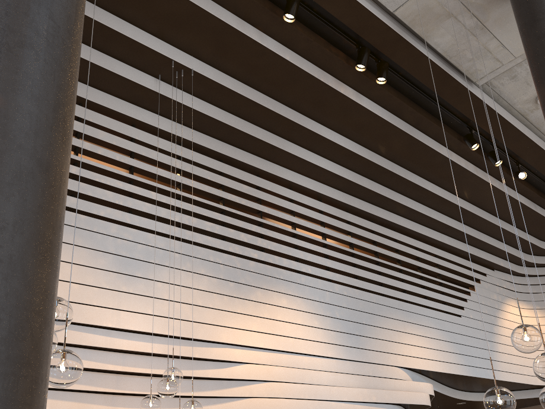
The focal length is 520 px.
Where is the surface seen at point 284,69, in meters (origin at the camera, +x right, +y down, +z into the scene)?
(0.14, -1.50, 6.08)

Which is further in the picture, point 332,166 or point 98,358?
point 332,166

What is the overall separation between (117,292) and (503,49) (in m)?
5.12

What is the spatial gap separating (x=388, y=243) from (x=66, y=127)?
25.4 ft

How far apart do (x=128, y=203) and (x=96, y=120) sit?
97 cm

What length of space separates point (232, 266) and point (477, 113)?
401 centimetres

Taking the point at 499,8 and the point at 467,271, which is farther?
the point at 467,271

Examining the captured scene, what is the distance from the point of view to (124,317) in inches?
188

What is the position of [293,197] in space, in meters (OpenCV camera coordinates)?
(0.29, -0.10, 7.26)

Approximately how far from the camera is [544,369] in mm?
2723

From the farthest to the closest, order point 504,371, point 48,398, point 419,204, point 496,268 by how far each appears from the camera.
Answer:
1. point 496,268
2. point 504,371
3. point 419,204
4. point 48,398

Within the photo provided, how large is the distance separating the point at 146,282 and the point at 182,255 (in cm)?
56

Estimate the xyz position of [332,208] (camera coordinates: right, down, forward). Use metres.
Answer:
(0.89, 0.07, 7.77)

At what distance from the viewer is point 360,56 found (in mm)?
6078

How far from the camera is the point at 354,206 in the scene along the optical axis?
792 cm

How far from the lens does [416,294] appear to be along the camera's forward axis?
8473 mm

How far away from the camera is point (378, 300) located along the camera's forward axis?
7.56 meters

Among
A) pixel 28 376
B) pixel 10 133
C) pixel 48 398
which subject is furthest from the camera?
pixel 48 398

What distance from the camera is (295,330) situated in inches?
243

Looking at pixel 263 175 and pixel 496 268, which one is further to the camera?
pixel 496 268

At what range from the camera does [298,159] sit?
7050 mm

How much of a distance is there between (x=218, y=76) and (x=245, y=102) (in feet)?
1.48

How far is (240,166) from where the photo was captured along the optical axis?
678 cm
